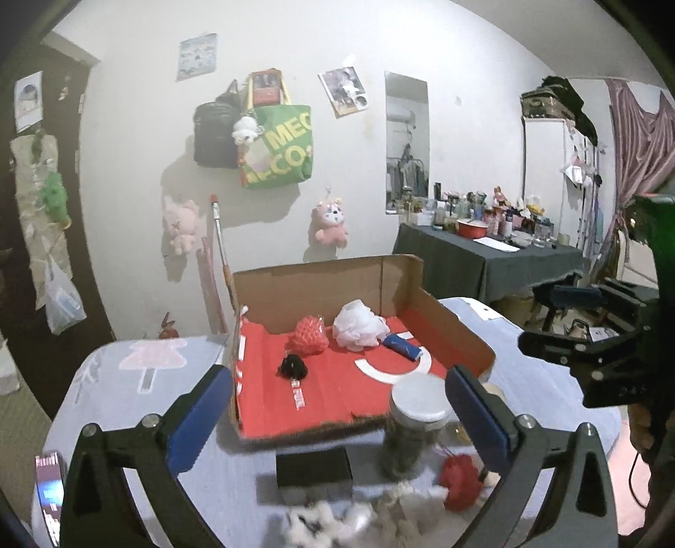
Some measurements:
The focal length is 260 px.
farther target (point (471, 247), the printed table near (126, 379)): Point (471, 247).
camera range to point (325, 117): 109cm.
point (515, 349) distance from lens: 43cm.
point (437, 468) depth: 24cm.
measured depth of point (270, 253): 131cm.
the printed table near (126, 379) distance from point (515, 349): 75cm.
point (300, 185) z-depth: 121cm.
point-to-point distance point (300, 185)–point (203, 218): 52cm.
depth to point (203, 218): 113cm.
